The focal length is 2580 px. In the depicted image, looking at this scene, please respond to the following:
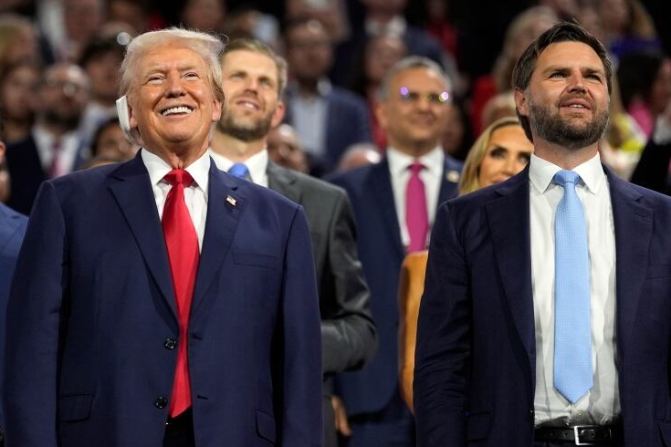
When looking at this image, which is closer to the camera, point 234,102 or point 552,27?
point 552,27

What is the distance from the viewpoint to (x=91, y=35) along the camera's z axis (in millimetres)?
19427

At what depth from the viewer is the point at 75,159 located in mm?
14979

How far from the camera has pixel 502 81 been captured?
640 inches

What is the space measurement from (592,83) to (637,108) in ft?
27.1

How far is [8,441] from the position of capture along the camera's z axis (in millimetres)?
6734

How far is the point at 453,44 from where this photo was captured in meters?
21.0

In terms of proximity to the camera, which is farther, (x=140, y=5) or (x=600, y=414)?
(x=140, y=5)

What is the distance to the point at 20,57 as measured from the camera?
689 inches

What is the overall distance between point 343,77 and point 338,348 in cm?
1063

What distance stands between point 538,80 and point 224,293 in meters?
1.43

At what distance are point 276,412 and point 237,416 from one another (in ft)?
1.18

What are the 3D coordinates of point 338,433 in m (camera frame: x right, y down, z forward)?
(0.01, 0.91, 11.09)

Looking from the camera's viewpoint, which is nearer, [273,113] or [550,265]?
[550,265]

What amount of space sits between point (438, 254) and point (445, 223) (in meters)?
0.12

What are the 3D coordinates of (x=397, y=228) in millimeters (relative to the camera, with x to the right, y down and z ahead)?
(283, 23, 11734)

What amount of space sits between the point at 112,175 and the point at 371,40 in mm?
11185

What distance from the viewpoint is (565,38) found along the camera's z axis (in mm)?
8047

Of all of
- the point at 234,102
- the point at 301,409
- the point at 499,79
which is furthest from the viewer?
the point at 499,79

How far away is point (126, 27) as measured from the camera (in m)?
19.2

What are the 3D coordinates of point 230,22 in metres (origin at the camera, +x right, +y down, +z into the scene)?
(-0.81, -1.55, 19.85)

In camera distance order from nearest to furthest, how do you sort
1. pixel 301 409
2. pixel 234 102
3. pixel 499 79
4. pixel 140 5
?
pixel 301 409 < pixel 234 102 < pixel 499 79 < pixel 140 5

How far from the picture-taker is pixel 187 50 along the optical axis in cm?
761
